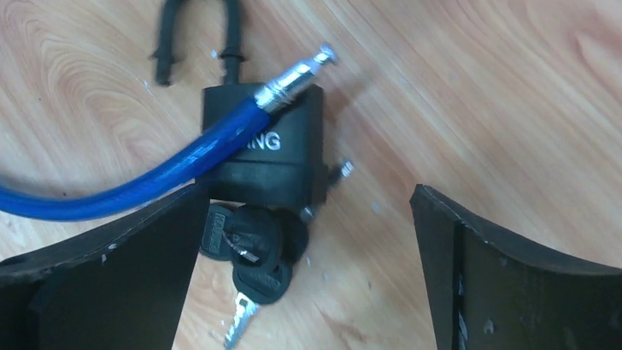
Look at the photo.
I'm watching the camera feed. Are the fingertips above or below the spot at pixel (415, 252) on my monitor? Above
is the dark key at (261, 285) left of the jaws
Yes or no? Yes
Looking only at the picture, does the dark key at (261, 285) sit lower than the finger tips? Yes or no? Yes
